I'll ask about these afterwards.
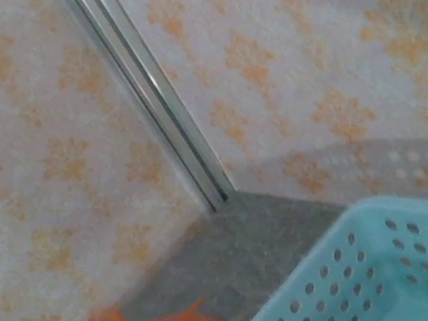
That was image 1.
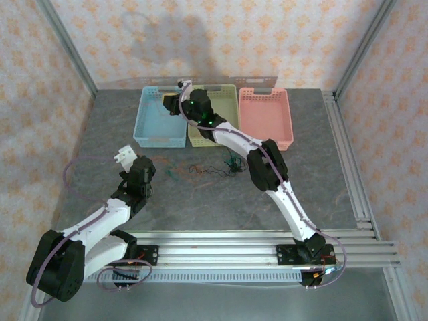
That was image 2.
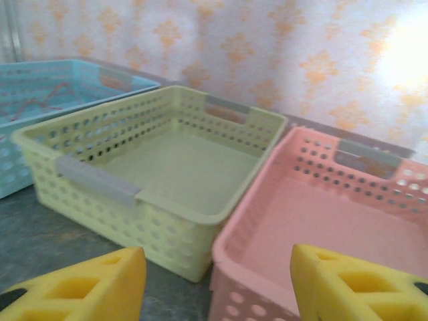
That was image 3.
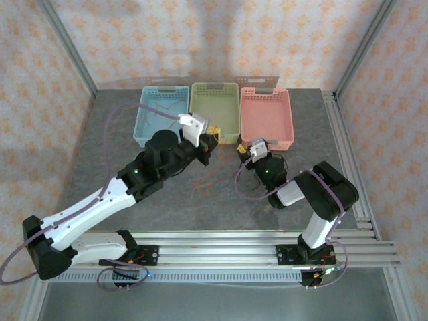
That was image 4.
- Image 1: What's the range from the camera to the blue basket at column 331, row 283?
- Somewhere near 12.0 inches.
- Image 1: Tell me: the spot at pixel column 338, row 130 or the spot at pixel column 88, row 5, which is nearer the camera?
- The spot at pixel column 338, row 130 is closest.
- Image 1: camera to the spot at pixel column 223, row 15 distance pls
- It's roughly 16.3 inches from the lens.
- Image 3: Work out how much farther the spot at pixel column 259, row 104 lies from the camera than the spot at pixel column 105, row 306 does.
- Approximately 16.4 inches.
